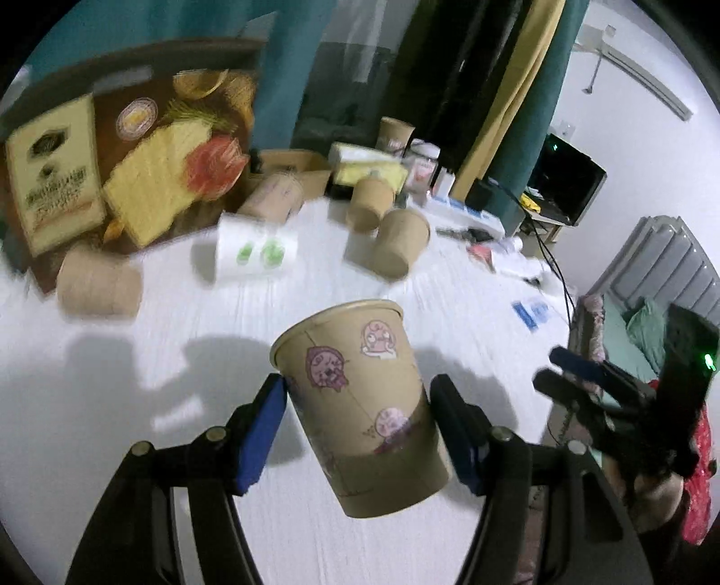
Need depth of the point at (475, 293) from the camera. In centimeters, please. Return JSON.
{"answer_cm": 37.9}
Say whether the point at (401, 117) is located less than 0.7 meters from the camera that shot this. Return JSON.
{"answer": false}
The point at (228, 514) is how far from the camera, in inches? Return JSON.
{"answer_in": 1.8}
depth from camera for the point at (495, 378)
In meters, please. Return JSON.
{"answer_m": 0.284}
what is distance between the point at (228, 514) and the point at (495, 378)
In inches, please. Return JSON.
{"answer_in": 12.0}
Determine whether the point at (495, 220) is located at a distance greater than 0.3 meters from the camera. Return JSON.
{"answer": true}
